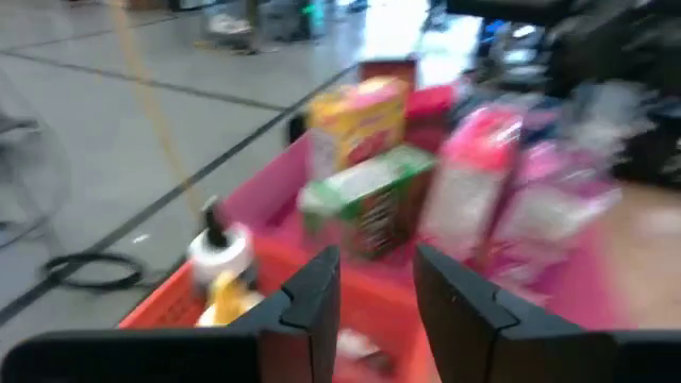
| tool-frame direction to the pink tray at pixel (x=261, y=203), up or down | down |
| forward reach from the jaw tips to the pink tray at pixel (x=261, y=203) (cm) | 17 |
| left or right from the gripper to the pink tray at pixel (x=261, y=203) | left |
